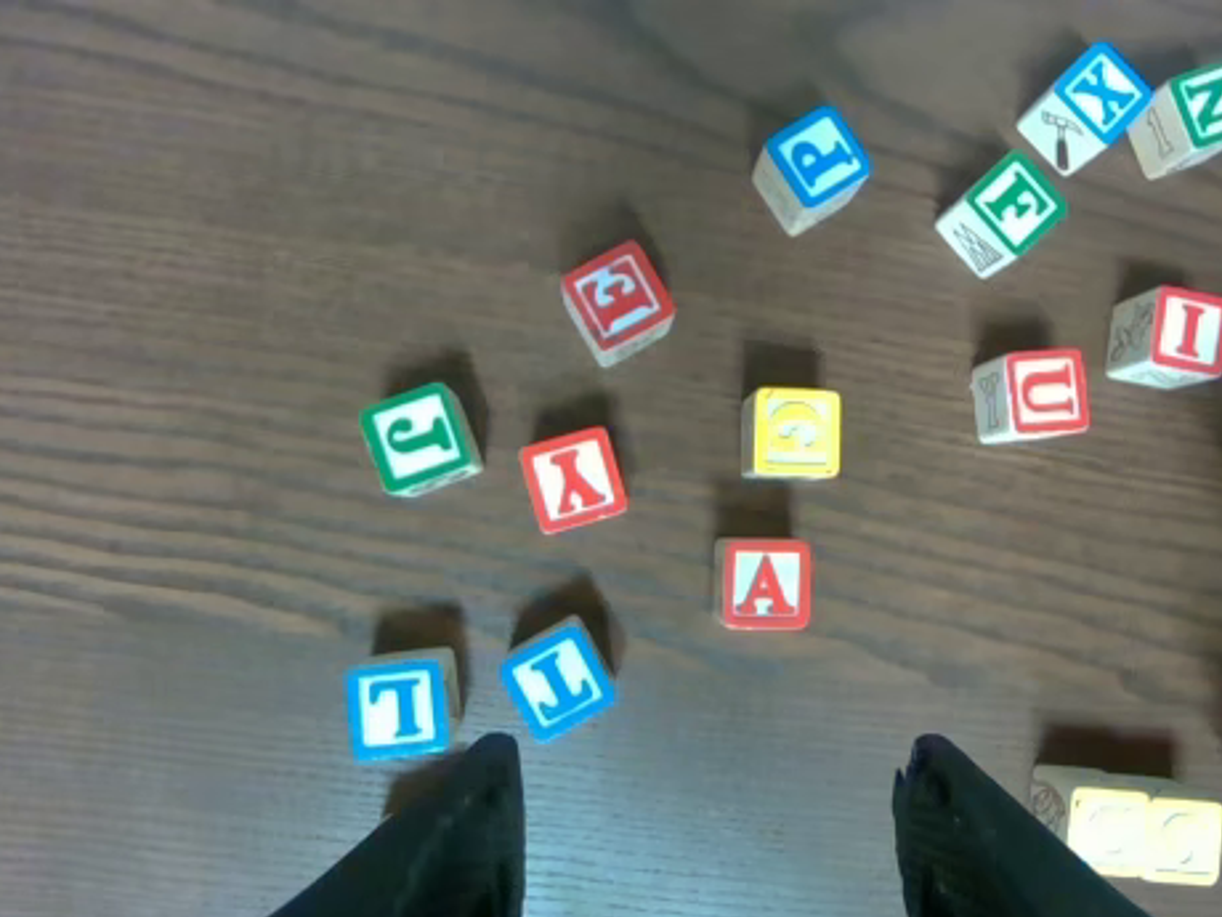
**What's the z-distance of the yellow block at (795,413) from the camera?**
30.1 centimetres

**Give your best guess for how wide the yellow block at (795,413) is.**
3.2 centimetres

